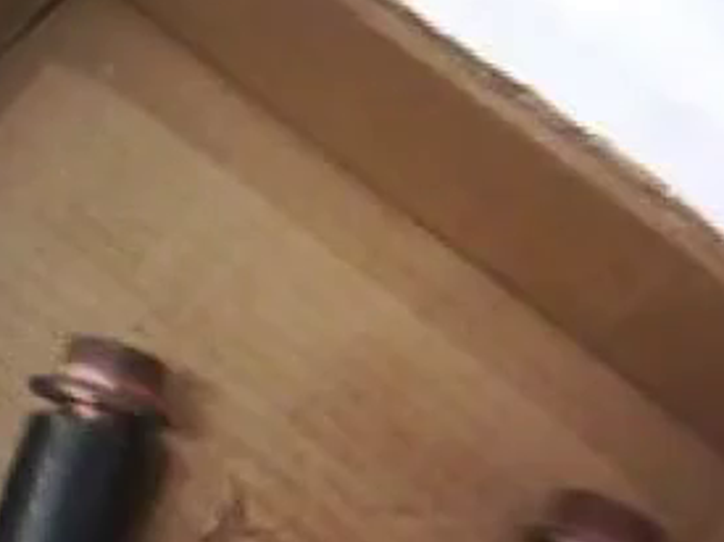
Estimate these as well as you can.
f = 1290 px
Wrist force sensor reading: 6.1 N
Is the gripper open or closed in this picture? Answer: This cannot be determined; no gripper is clearly visible.
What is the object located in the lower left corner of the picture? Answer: A black cylinder with a copper-coloured end
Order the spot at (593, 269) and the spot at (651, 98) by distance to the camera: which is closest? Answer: the spot at (593, 269)
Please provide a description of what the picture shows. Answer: The picture is a blurry view of the inside of a brown box or tray with a raised edge, containing a dark cylindrical object with a copper-coloured, flanged end at the lower left and a partly visible dark reddish object at the bottom right.
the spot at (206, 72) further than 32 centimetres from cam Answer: no
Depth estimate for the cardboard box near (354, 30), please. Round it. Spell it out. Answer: eighteen centimetres
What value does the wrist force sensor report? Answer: 6.1 N
